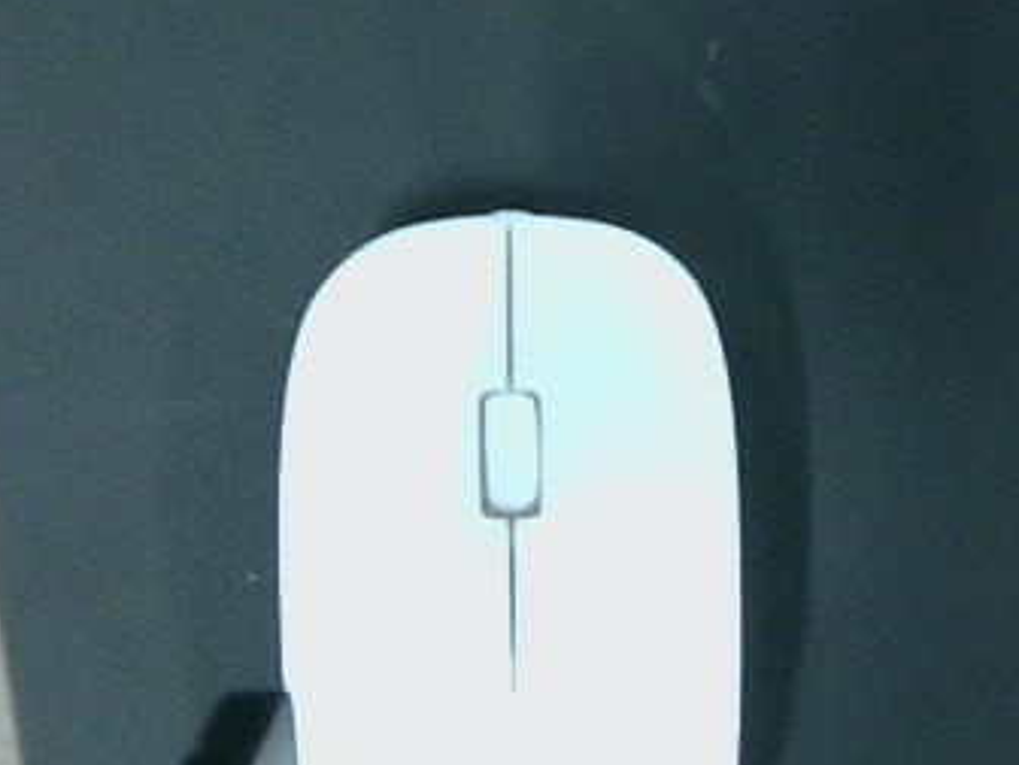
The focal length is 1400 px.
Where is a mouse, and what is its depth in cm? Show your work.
Pixel: (507, 502)
Endpoints: (280, 573), (738, 573)
Span in pixels = 738 − 280 = 458 px
Actual span ≈ 5.7 cm
Distance from the camera = focal length × actual span ÷ span in pixels = 1400 × 5.7 ÷ 458 = 17.4 cm
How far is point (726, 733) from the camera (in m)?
0.180
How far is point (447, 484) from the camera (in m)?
0.171
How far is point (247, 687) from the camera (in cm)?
19.9
